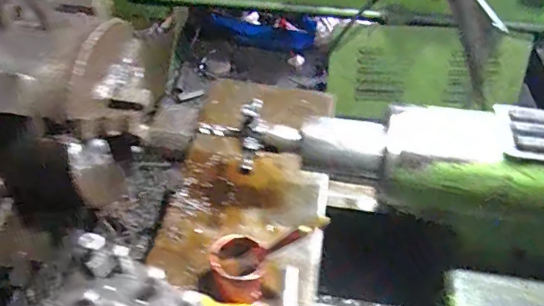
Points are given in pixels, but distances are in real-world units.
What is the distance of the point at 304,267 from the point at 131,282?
246mm

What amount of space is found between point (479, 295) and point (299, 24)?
1417 millimetres

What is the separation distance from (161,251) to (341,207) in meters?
0.316

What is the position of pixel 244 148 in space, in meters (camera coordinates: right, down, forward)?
(-0.032, -0.006, 0.595)

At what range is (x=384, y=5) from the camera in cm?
151.6

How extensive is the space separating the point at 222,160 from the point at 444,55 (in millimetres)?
1112

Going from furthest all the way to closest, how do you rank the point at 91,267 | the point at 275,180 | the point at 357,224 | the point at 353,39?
the point at 353,39
the point at 357,224
the point at 275,180
the point at 91,267

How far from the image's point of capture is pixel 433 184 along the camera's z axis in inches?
21.24

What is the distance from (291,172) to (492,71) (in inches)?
47.91

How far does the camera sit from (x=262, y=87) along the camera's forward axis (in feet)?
2.805

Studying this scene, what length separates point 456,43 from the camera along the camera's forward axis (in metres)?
1.562

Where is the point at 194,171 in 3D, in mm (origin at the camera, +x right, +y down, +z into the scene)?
(-112, 27, 719)

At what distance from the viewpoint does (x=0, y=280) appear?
751mm

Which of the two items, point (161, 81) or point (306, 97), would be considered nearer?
point (306, 97)

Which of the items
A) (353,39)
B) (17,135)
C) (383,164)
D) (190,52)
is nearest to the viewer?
(17,135)

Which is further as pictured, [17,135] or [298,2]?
[298,2]

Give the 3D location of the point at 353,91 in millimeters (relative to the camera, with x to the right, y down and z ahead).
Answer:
(278, -210, 1691)

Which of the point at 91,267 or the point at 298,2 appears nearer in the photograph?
the point at 91,267

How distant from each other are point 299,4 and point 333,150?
1.208m

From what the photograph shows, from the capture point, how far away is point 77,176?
56.4 centimetres

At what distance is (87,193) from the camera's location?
23.18 inches

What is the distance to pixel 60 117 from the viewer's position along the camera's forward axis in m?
0.517

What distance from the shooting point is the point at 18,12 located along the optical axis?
0.548m
